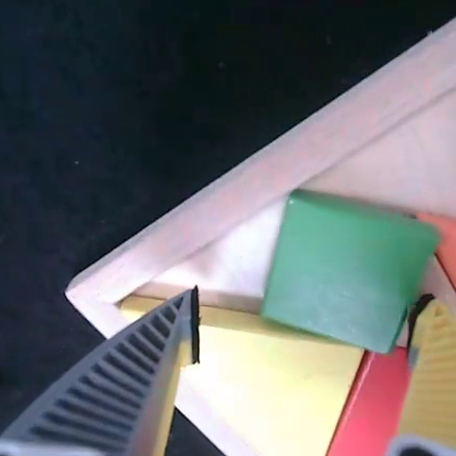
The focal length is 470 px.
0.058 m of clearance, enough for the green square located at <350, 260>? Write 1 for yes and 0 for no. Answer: 1
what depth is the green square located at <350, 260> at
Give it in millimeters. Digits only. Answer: 124
